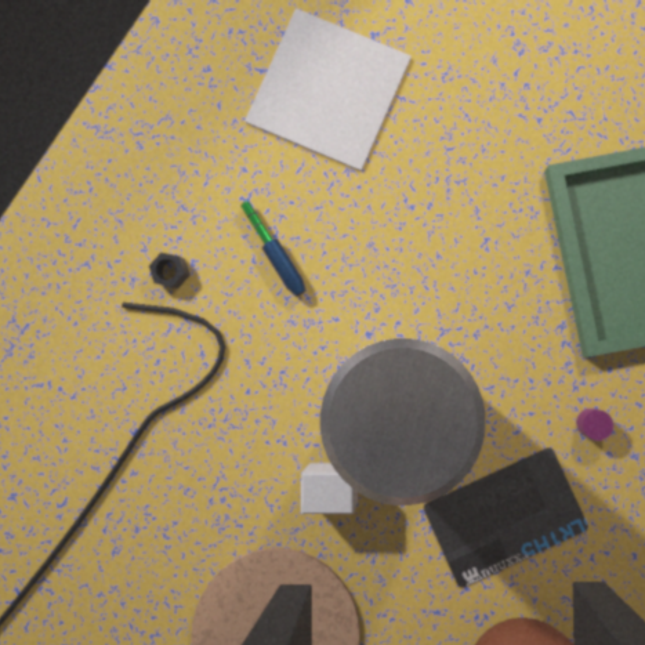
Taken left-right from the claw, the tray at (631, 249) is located 13.1 cm to the right.
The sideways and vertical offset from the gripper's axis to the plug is 8.4 cm to the left and 12.5 cm up.
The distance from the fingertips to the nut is 27.8 cm.
